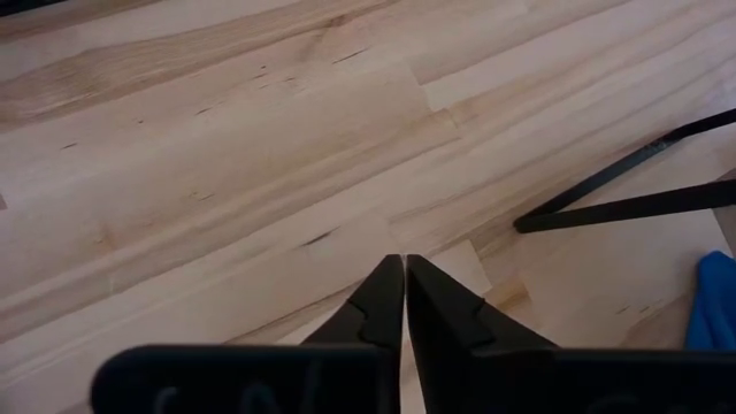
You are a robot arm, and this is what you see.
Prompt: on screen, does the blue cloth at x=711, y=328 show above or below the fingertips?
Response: Below.

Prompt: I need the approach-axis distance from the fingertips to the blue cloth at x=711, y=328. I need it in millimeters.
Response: 162 millimeters.

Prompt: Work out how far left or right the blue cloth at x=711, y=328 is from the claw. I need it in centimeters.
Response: Right: 27.5 centimeters.

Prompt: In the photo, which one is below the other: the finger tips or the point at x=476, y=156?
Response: The finger tips.

